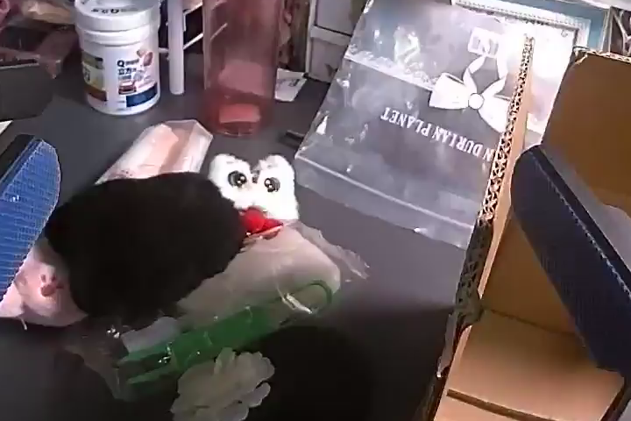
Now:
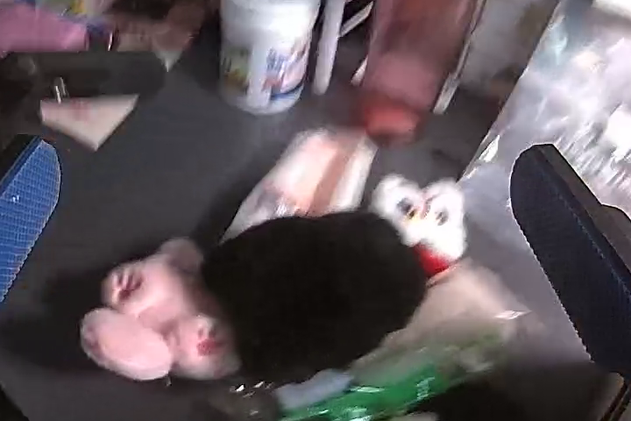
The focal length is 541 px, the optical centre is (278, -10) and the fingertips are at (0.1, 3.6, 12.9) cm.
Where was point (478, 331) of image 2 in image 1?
[305, 280]
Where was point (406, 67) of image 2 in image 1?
[239, 62]
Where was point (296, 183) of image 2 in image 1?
[139, 167]
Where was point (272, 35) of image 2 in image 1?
[119, 46]
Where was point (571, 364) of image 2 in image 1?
[416, 310]
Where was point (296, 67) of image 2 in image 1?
[146, 73]
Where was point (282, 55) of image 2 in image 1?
[130, 63]
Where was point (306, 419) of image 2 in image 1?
[145, 358]
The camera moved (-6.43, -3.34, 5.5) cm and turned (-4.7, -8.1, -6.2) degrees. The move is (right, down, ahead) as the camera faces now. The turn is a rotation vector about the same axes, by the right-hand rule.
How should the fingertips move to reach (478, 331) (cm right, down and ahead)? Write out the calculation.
Same point in image 1: (305, 280)
Lens distortion: too large to triangulate
Depth ≈ 21.5 cm
Right of the camera ≈ 9.9 cm
Down from the camera ≈ 16.9 cm
Offset = (right, down, depth) - fingertips = (9.9, 16.9, 21.5) - (0.1, 3.6, 12.9) = (9.8, 13.3, 8.6) cm
Would closing now pinch that exact spot? no
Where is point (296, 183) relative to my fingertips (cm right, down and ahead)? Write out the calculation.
Same point in image 1: (139, 167)
Lens distortion: too large to triangulate
Depth ≈ 31.0 cm
Right of the camera ≈ 1.1 cm
Down from the camera ≈ 11.6 cm
Offset = (right, down, depth) - fingertips = (1.1, 11.6, 31.0) - (0.1, 3.6, 12.9) = (1.0, 8.0, 18.1) cm
Would closing now pinch that exact spot? no
